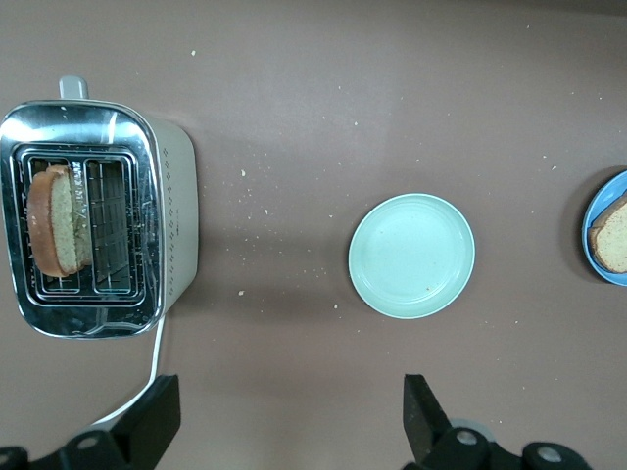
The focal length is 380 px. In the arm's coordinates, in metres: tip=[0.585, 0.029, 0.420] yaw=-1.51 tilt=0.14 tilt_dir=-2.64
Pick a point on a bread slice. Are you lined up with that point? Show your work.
Bread slice: at (57, 227)
Spot straight below the gripper: (293, 220)
Error right in the picture ≈ -0.214 m
Error up in the picture ≈ 0.037 m
Picture right, in the arm's axes = (cos(yaw), sin(yaw)) = (cos(-1.51), sin(-1.51)) = (0.061, -0.998)
Picture up, in the arm's axes = (-sin(yaw), cos(yaw)) = (0.998, 0.061)
Move = error right * picture right + error up * picture up = -0.214 * (0.061, -0.998) + 0.037 * (0.998, 0.061) = (0.024, 0.216) m
New position = tip + move = (0.585, 0.029) + (0.024, 0.216) = (0.609, 0.245) m
Distance to move = sqrt(0.024^2 + 0.216^2) = 0.217 m
Lined up (within 0.02 m)? 0.217 >= 0.02, so no
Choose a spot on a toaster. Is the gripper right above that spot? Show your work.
Toaster: at (129, 159)
Spot straight below the gripper: (293, 220)
Error right in the picture ≈ -0.159 m
Error up in the picture ≈ 0.097 m
Picture right, in the arm's axes = (cos(yaw), sin(yaw)) = (cos(-1.51), sin(-1.51)) = (0.061, -0.998)
Picture up, in the arm's axes = (-sin(yaw), cos(yaw)) = (0.998, 0.061)
Move = error right * picture right + error up * picture up = -0.159 * (0.061, -0.998) + 0.097 * (0.998, 0.061) = (0.087, 0.165) m
New position = tip + move = (0.585, 0.029) + (0.087, 0.165) = (0.672, 0.194) m
Distance to move = sqrt(0.087^2 + 0.165^2) = 0.187 m
Lined up (within 0.02 m)? 0.187 >= 0.02, so no
